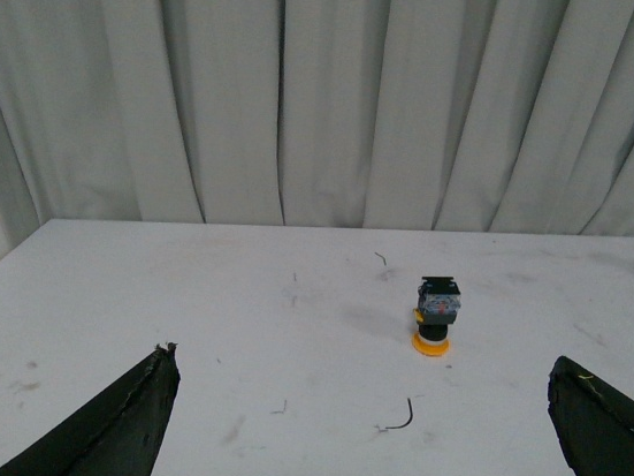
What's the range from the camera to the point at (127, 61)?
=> Around 0.558m
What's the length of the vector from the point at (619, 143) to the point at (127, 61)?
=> Around 0.637m
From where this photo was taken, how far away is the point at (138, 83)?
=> Around 0.572m
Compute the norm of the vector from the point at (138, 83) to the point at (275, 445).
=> Around 0.454m
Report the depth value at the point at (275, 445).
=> Around 0.371m
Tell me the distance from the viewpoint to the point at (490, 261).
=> Around 0.636m
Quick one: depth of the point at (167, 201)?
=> Around 0.681m
